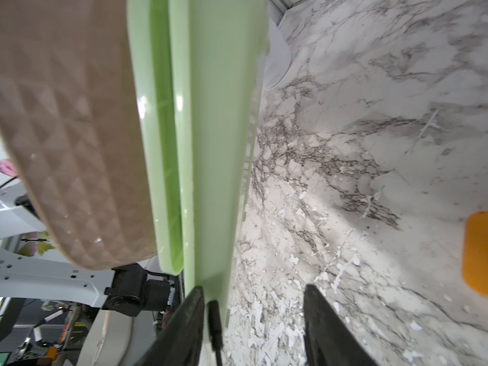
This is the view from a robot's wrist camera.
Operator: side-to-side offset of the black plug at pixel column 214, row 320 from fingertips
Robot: Left 0.6 inches
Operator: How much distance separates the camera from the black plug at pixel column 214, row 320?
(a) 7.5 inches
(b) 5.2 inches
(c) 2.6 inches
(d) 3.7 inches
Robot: (d)
